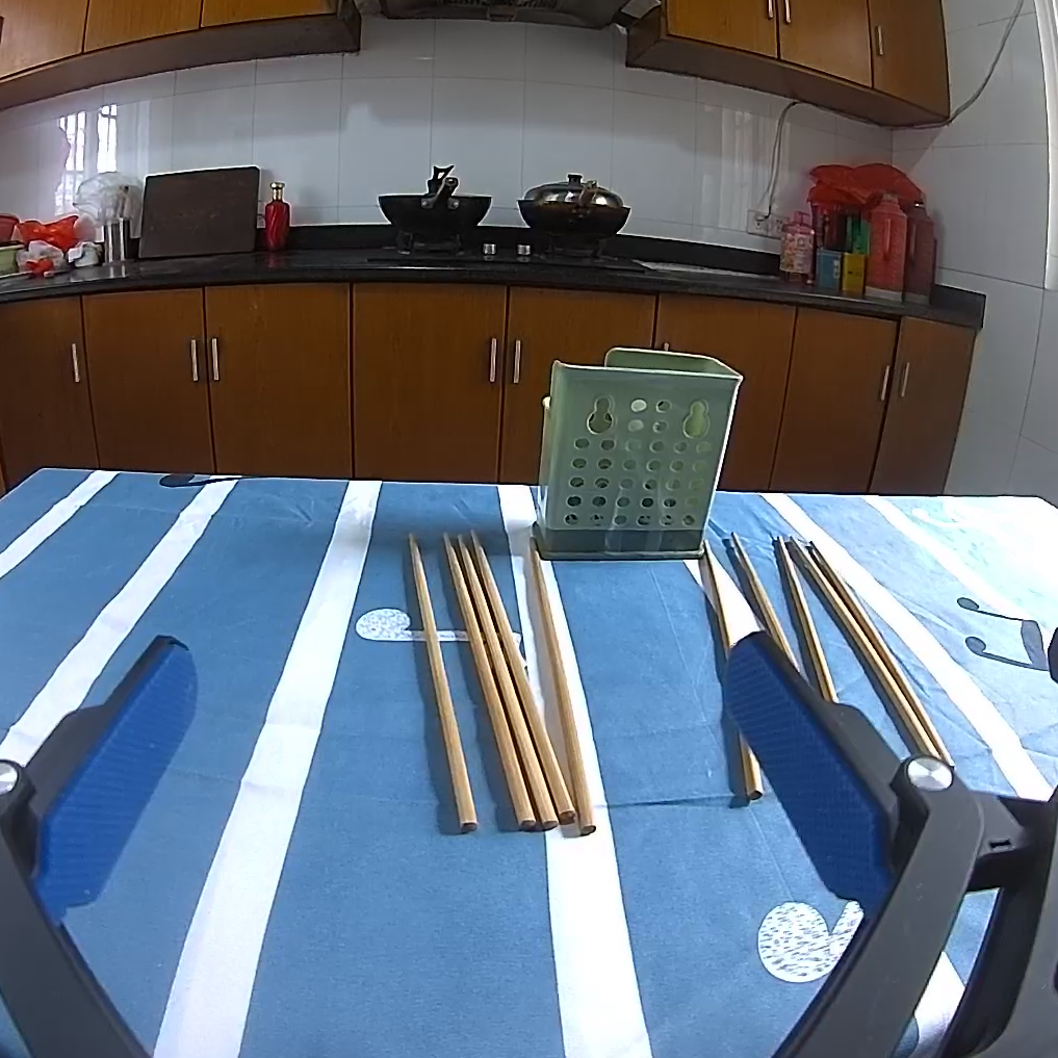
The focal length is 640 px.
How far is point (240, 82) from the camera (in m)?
1.791
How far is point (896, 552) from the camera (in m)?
0.475
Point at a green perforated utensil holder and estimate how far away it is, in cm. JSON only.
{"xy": [637, 428], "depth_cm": 42.4}
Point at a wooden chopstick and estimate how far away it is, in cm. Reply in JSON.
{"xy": [423, 596], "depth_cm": 40.4}
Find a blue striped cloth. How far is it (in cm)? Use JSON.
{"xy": [325, 962], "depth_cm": 17.0}
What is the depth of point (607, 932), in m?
0.186
